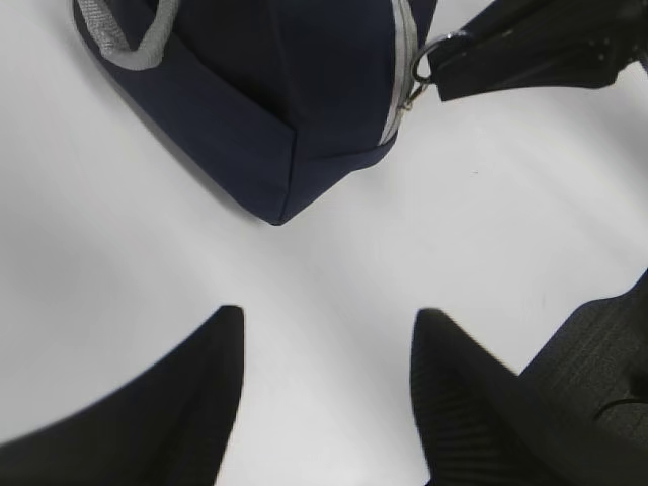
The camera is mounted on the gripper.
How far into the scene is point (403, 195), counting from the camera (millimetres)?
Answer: around 426mm
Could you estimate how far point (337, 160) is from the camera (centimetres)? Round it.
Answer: around 27cm
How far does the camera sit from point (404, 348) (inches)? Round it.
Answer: around 16in
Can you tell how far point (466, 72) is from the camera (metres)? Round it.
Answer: around 0.25m
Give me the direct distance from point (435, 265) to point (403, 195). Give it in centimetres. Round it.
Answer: around 7cm
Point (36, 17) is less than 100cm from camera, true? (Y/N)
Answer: Y
